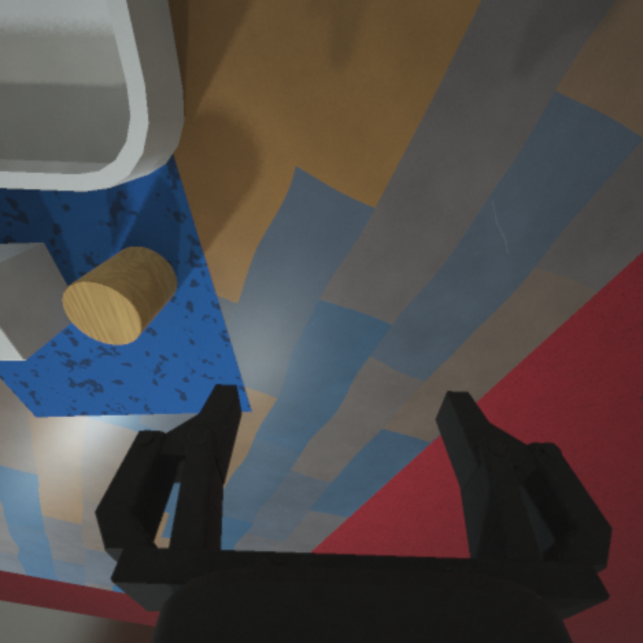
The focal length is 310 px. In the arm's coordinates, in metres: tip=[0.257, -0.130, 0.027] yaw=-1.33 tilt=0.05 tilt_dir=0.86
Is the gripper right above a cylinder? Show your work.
Cylinder: pixel (121, 295)
Going straight down, the gripper lands at: (335, 270)
Offset right in the picture: about -0.112 m
Offset up in the picture: about 0.004 m
Picture right, in the arm's axes = (cos(yaw), sin(yaw)) = (cos(-1.33), sin(-1.33)) = (0.238, -0.971)
Picture up, in the arm's axes = (-sin(yaw), cos(yaw)) = (0.971, 0.238)
Move = offset right * picture right + offset up * picture up = -0.112 * (0.238, -0.971) + 0.004 * (0.971, 0.238) = (-0.023, 0.110) m
New position = tip + move = (0.257, -0.130) + (-0.023, 0.110) = (0.234, -0.020) m
Distance to move = sqrt((-0.023)^2 + 0.110^2) = 0.112 m
Lined up (within 0.02 m)? 0.112 >= 0.02, so no
